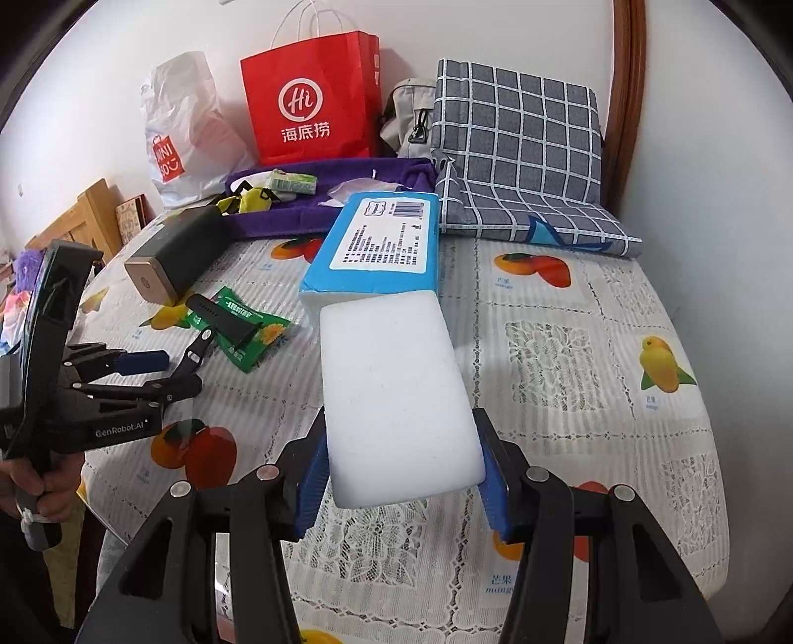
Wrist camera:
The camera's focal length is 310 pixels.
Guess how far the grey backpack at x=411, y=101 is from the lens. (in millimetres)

394 mm

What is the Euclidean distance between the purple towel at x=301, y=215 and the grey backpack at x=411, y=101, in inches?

11.6 in

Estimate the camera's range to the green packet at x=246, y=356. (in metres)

0.212 m

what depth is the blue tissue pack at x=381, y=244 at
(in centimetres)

21.1 cm

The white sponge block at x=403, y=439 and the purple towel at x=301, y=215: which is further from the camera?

the purple towel

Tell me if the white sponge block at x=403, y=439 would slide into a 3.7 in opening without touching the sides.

yes

